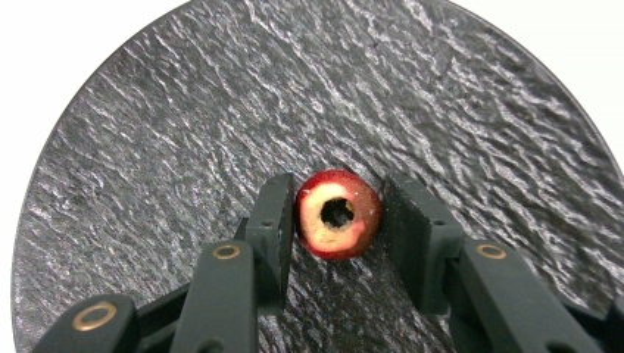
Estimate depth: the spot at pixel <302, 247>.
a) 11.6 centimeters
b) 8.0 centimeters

a)

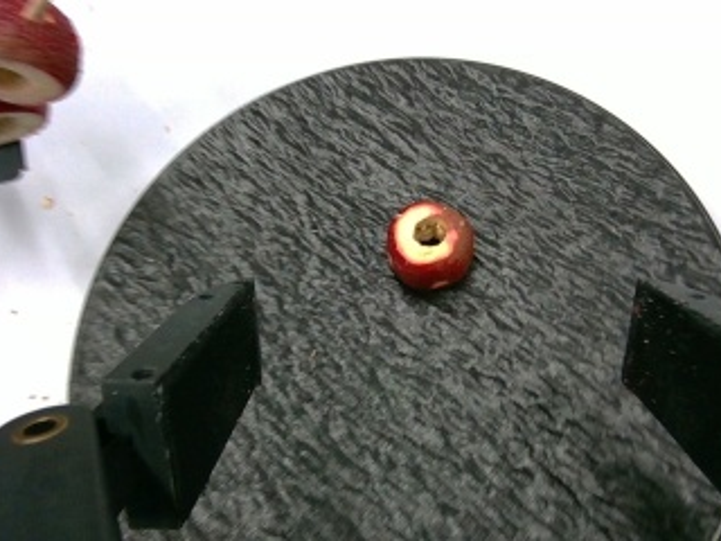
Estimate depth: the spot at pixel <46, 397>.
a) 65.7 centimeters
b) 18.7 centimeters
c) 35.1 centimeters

b)

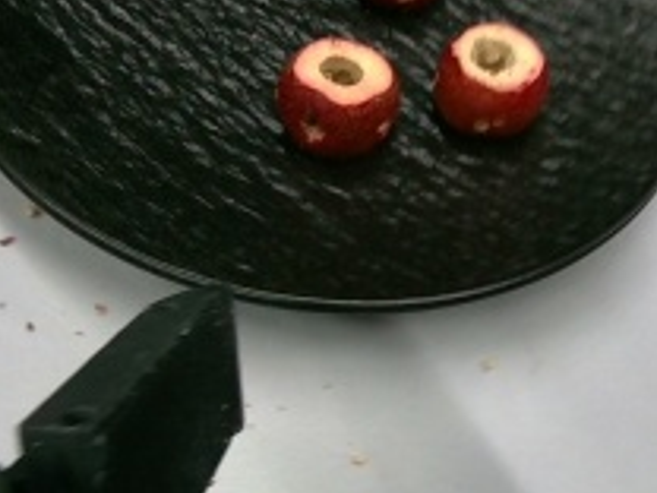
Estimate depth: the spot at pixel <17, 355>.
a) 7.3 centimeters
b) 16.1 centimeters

b)

